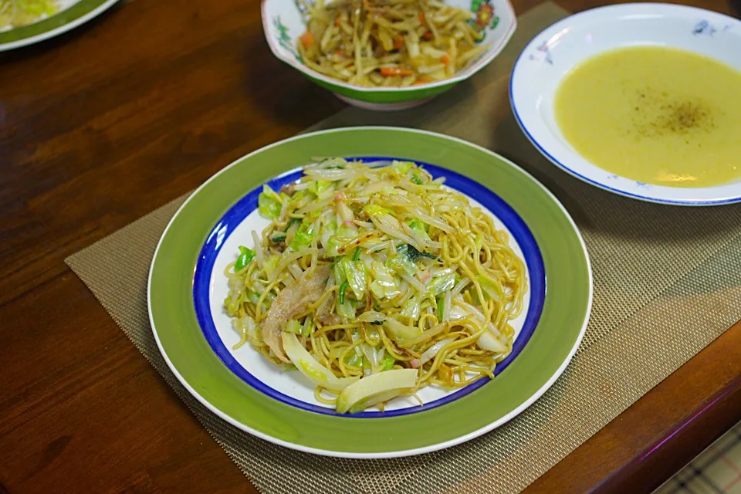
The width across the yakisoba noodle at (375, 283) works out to 7.0 inches.
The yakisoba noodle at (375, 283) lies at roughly 22.6 inches from the camera.
